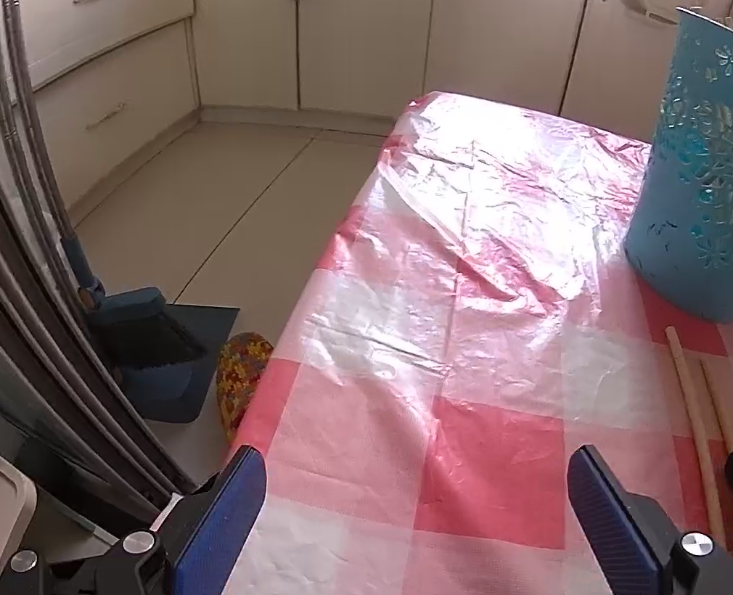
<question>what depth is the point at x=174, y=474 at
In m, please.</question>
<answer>0.503</answer>
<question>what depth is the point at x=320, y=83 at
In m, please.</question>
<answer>1.199</answer>
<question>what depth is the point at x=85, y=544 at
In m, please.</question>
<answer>0.325</answer>
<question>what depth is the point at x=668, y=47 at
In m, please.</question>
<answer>0.791</answer>
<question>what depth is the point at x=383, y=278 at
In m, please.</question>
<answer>0.222</answer>
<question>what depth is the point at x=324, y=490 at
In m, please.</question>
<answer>0.143</answer>
